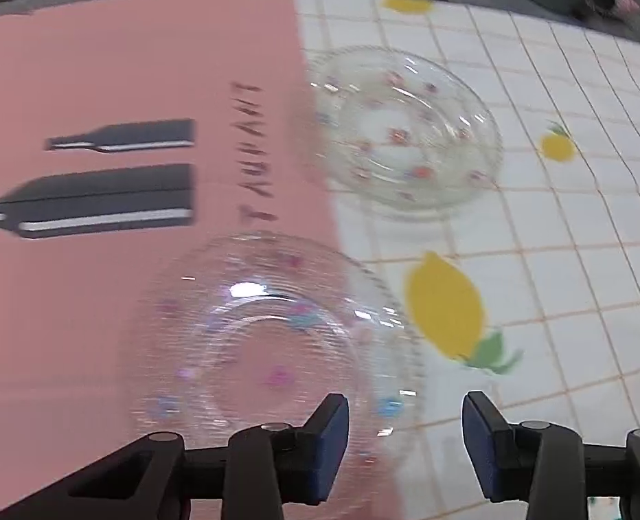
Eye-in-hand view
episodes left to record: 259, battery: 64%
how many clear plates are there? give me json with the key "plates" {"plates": 2}
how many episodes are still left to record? there are 259 episodes left to record.
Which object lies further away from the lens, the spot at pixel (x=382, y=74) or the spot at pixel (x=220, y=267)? spot at pixel (x=382, y=74)
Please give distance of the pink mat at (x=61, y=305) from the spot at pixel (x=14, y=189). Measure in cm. 8.8
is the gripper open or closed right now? it's open
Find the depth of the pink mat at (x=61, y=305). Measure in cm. 24.8
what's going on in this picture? a black gripper is held over two clear patterned plates on a table covered by a pink mat with dark bottle shapes and a white checked cloth with lemons on it.
